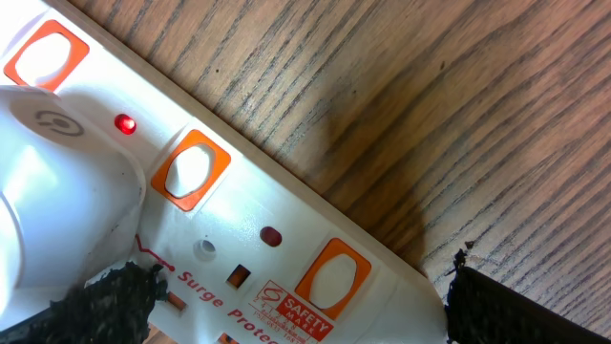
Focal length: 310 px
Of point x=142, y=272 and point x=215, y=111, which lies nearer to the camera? Point x=142, y=272
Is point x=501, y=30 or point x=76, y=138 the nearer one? Point x=76, y=138
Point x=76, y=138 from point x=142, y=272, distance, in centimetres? Roughly 4.3 centimetres
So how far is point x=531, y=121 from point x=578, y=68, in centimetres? Roughly 2.0 centimetres
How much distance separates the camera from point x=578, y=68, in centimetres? Roughly 9.7 centimetres
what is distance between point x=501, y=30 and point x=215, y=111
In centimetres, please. Roughly 9.9 centimetres
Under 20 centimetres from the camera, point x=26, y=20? Yes
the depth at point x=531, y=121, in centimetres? Roughly 10.2 centimetres
